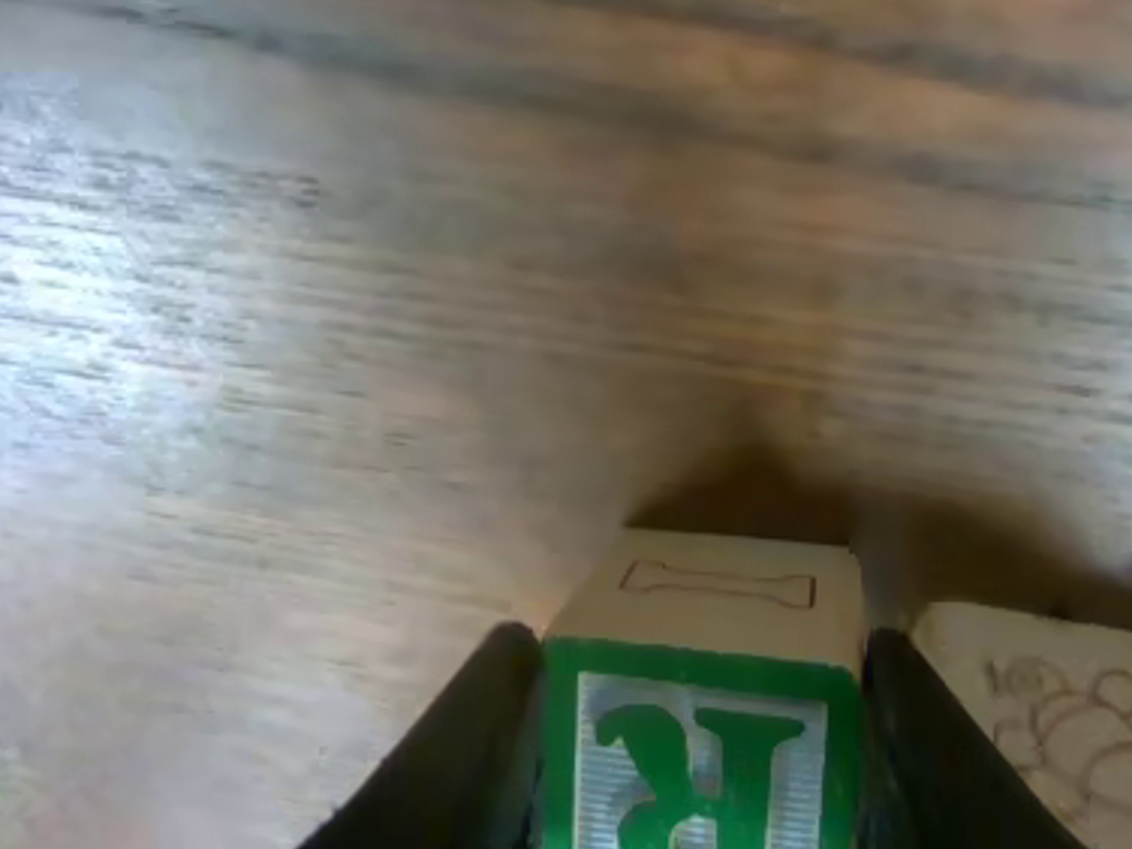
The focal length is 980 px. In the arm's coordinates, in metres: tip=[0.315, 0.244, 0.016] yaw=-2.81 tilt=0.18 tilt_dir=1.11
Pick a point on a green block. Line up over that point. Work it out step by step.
Green block: at (702, 772)
Spot straight below the gripper: (693, 680)
Offset right in the image ≈ 0.002 m
Offset up in the image ≈ 0.003 m
Image right, in the arm's axes = (cos(yaw), sin(yaw)) = (cos(-2.81), sin(-2.81)) = (-0.946, -0.326)
Image up, in the arm's axes = (-sin(yaw), cos(yaw)) = (0.326, -0.946)
Move = offset right × image right + offset up × image up = 0.002 × (-0.946, -0.326) + 0.003 × (0.326, -0.946) = (-0.001, -0.003) m
Target = tip + move = (0.315, 0.244) + (-0.001, -0.003) = (0.314, 0.241) m
Length of the move = √((-0.001)² + (-0.003)²) = 0.003 m
Lined up already (within 0.02 m)? 0.003 < 0.02, so yes
